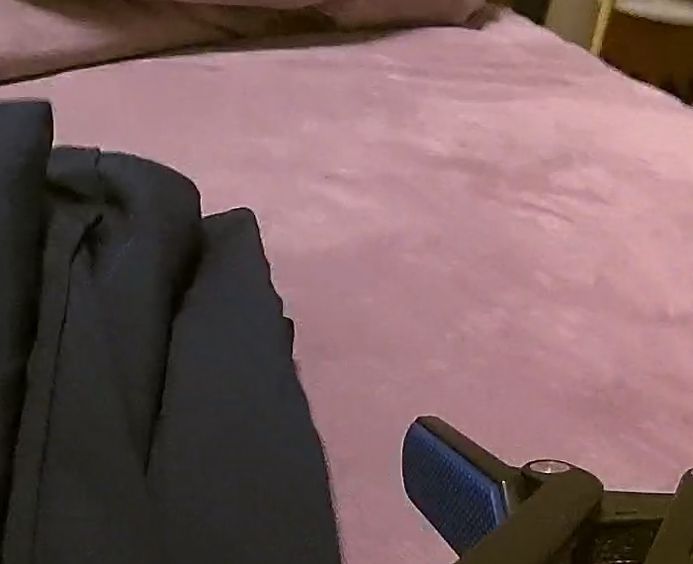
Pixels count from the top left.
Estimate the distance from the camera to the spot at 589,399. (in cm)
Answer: 27
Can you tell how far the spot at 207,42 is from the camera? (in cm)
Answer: 69
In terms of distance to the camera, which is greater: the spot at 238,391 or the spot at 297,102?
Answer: spot at 297,102
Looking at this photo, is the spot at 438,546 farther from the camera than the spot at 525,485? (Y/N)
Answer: Y.
